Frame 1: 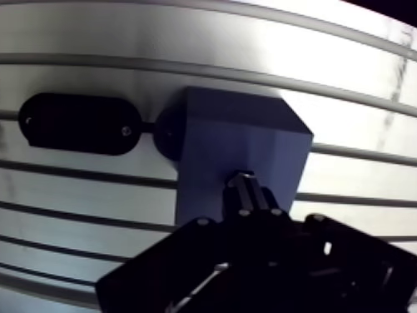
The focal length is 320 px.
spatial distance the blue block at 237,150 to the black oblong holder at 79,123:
12.5 centimeters
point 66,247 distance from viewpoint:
30.2 centimeters
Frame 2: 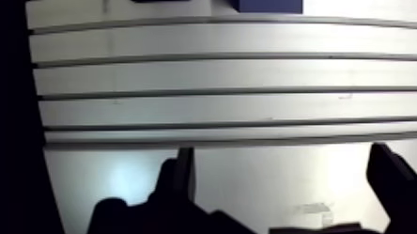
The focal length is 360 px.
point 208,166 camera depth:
52.9 centimeters
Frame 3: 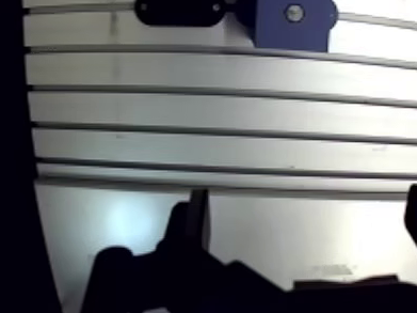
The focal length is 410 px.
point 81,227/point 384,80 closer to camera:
Point 384,80
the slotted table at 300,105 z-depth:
48.1 centimeters
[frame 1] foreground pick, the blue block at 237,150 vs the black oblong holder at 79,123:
The blue block
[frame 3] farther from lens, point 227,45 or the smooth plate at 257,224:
The smooth plate at 257,224
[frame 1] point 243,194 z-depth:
15.7 centimeters
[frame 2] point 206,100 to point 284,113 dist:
11.3 centimeters
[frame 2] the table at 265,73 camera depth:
49.2 centimeters
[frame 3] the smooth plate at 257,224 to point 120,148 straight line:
20.5 centimeters
